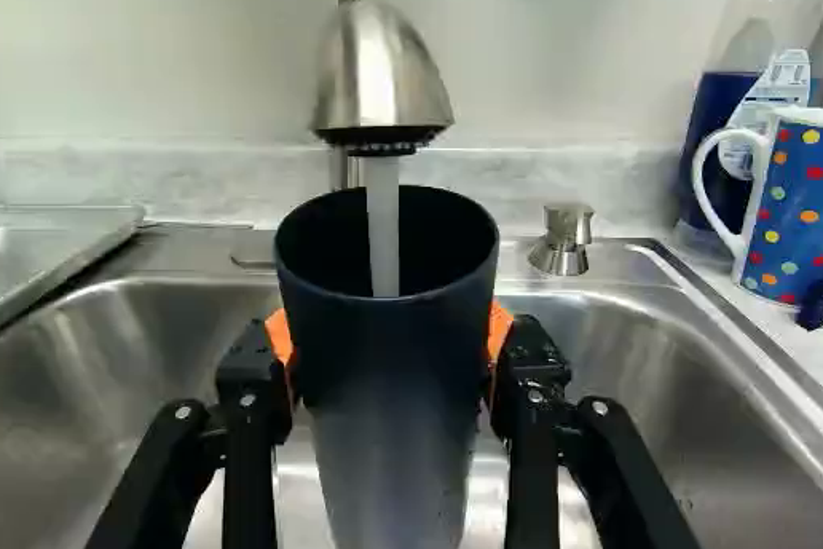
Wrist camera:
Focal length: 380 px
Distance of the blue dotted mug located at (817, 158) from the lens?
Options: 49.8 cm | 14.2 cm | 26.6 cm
26.6 cm
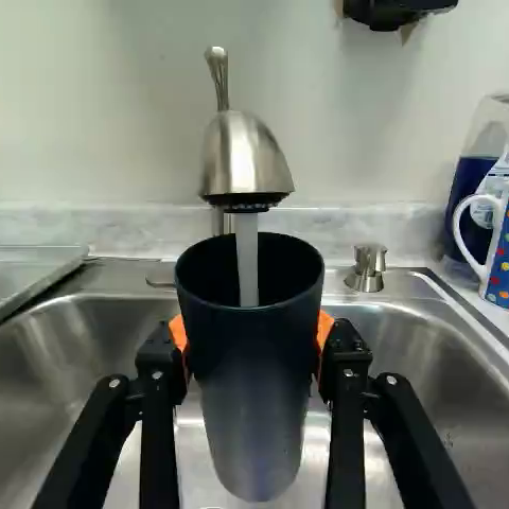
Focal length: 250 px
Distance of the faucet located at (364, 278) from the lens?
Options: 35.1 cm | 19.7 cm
35.1 cm
